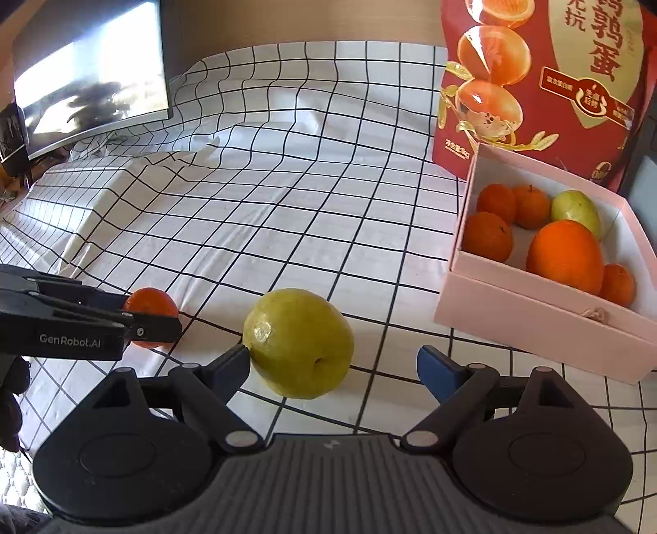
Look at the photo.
Operator: Which is nearer to us in this shot, the spot at (371, 95) or the spot at (98, 311)? Reply in plain English.
Robot: The spot at (98, 311), it seems.
Operator: Estimate the distance from the camera to the spot at (290, 249). I need it in cm. Reply in plain English.
Robot: Roughly 27.4 cm from the viewpoint.
Operator: Does the spot at (444, 92) sit beyond the 20 cm mark from the camera? Answer yes or no.
Robot: Yes.
Operator: Between the spot at (434, 47) and the spot at (234, 337), which is nearer the lens? Reply in plain English.
Robot: Going with the spot at (234, 337).
Operator: Quick one: depth of the spot at (451, 211) (cm)? Reply in plain English.
Robot: Somewhere near 30.6 cm.
